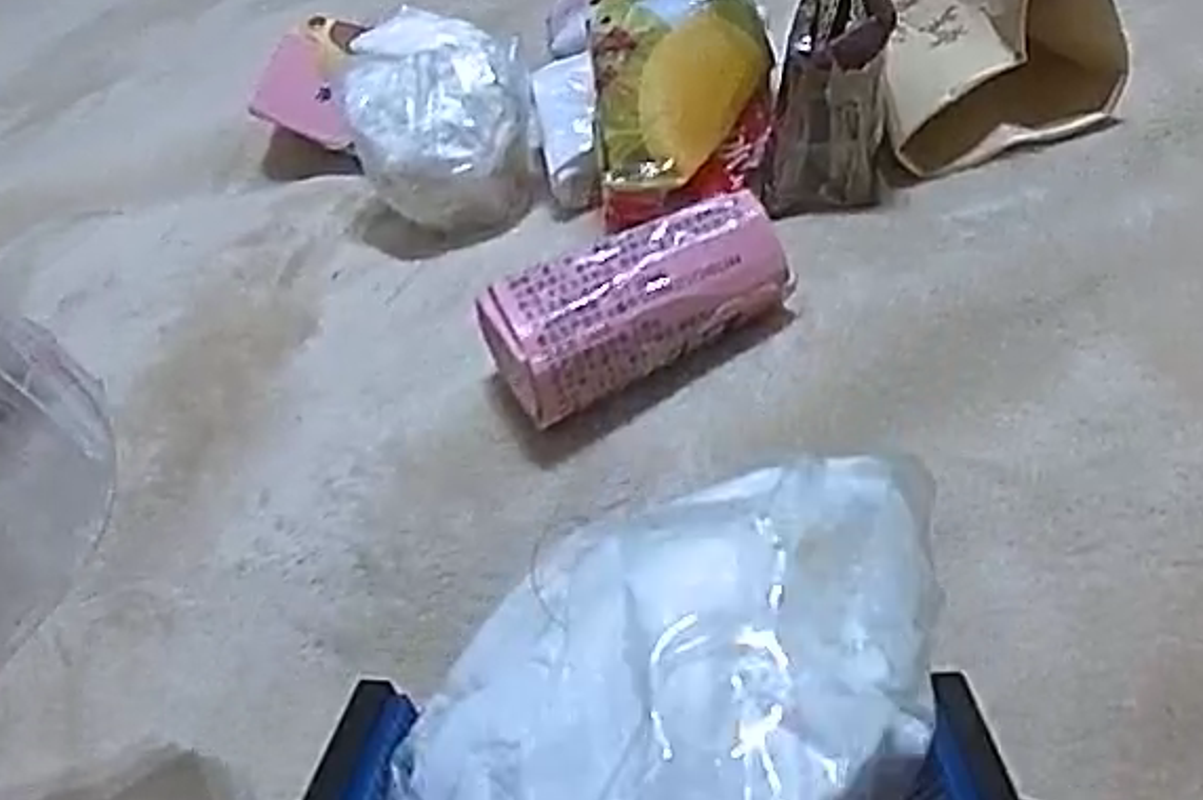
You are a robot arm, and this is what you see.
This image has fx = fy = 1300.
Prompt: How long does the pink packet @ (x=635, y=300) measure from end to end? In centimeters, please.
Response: ~6.6 centimeters.

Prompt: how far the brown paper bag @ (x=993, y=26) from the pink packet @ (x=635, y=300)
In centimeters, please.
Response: ~14.3 centimeters.

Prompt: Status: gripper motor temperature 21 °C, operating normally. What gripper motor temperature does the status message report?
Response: 21 °C

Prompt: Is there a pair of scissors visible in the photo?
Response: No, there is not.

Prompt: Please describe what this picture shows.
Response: A gripper is positioned around a whitish plastic-wrapped item on a soft beige surface, with a pink printed package and a row of assorted wrappers and bags beyond it.

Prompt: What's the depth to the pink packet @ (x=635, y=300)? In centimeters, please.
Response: ~26.8 centimeters.

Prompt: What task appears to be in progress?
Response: The gripper appears to be picking up or handling a whitish plastic-wrapped item.

